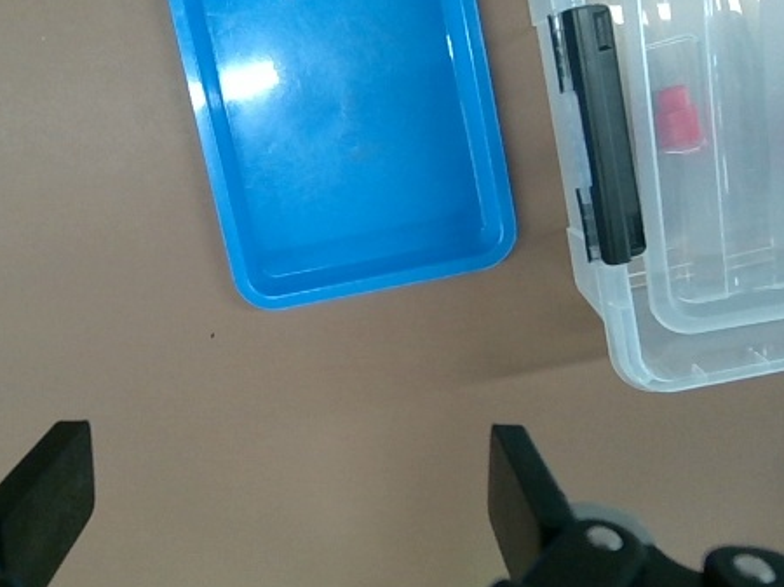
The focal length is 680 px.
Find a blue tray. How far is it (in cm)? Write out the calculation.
Pixel: (204, 114)
Edges: (200, 140), (489, 74)
Apparent size = √((489 - 200)² + (140 - 74)²) = 296 px
Physical size ≈ 26.6 cm
Depth = focal length · physical size / apparent size = 680 · 26.6 / 296 = 61.1 cm
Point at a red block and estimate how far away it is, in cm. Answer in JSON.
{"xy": [673, 117], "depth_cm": 61.6}
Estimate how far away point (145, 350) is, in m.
0.669
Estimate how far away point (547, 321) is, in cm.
65.5
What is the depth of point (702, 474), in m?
0.673
